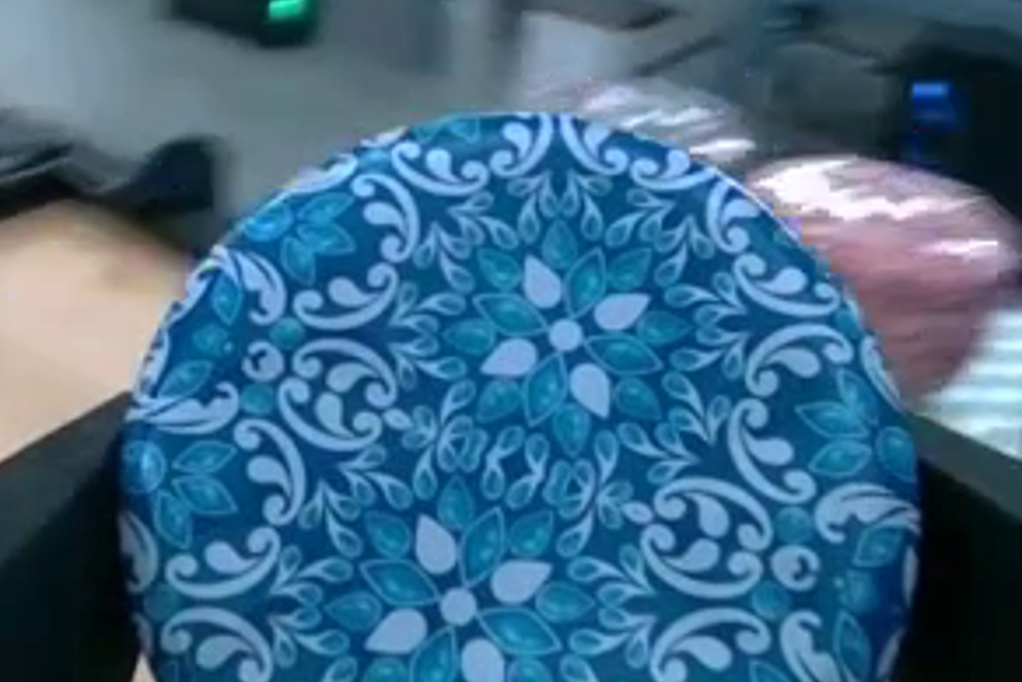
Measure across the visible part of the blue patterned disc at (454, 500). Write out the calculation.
Physical size: about 6.0 cm
Edge pixels: (124, 500), (918, 500)
Size in the image = 918 - 124 = 794 px
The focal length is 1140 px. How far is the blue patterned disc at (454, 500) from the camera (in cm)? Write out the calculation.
Depth = focal length * physical size / size in the image = 1140 * 6.0 / 794 = 8.6 cm
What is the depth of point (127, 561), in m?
0.089
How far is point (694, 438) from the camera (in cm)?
8.6
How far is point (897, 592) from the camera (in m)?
0.082
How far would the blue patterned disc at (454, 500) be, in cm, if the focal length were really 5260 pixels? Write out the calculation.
Depth = focal length * physical size / size in the image = 5260 * 6.0 / 794 = 39.7 cm
